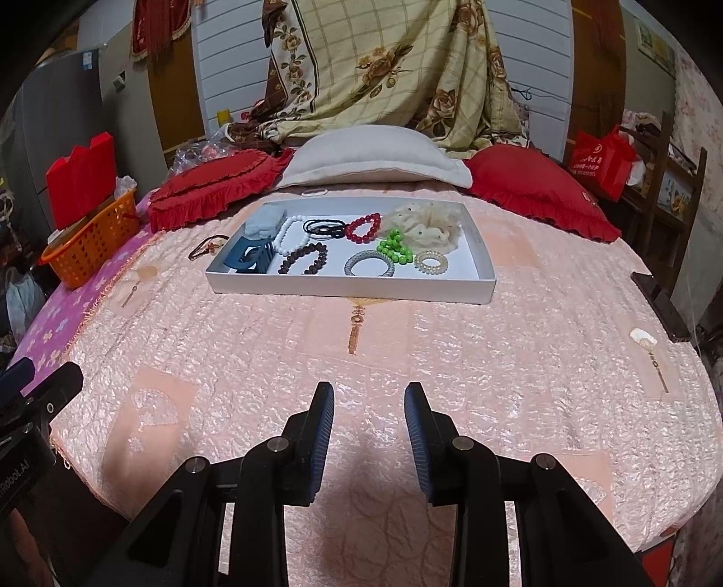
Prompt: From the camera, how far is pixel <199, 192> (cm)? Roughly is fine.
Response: Approx. 45 centimeters

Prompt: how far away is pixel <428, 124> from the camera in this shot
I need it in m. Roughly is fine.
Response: Approx. 0.83 meters

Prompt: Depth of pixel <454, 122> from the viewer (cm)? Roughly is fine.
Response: Approx. 83 centimeters

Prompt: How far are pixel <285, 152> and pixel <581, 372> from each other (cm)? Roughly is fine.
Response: Approx. 66 centimeters

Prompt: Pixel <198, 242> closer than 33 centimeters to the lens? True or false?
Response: False

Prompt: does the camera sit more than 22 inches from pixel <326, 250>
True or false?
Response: False

